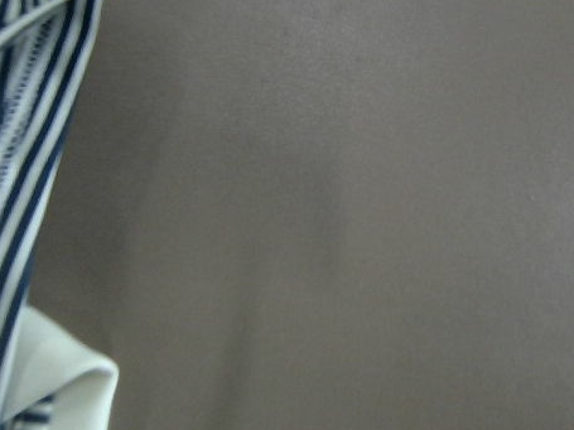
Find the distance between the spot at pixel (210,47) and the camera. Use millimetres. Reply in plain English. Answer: 237 mm.
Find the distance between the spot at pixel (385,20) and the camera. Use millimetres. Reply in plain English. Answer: 260 mm.
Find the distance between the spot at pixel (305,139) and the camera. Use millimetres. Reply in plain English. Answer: 246 mm.
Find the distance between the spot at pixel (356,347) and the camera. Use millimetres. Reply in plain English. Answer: 246 mm.
